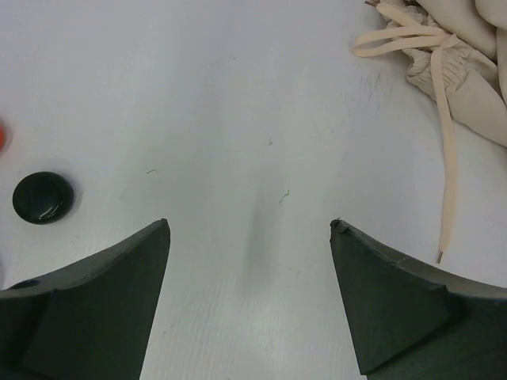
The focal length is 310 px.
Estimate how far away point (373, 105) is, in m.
0.349
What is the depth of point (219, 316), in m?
0.284
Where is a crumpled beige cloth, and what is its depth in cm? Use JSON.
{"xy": [455, 55], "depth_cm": 32.3}
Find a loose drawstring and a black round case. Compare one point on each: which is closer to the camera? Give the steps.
Loose drawstring: pixel (450, 172), depth ~ 33.9 cm
Black round case: pixel (43, 199), depth ~ 27.1 cm
Compare the depths: 27.1 < 33.9
Answer: black round case
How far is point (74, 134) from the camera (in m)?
0.306
